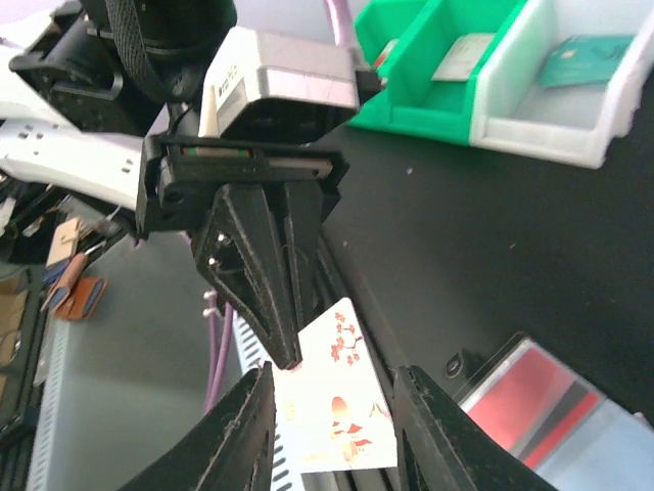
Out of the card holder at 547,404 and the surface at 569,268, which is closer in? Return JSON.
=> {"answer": "card holder at 547,404"}
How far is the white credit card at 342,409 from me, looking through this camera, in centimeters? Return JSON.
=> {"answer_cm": 14.5}
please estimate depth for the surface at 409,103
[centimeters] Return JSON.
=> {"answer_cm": 49.3}
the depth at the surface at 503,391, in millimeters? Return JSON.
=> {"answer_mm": 301}
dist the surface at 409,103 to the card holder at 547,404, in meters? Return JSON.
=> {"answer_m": 0.362}
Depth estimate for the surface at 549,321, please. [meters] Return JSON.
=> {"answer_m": 0.315}
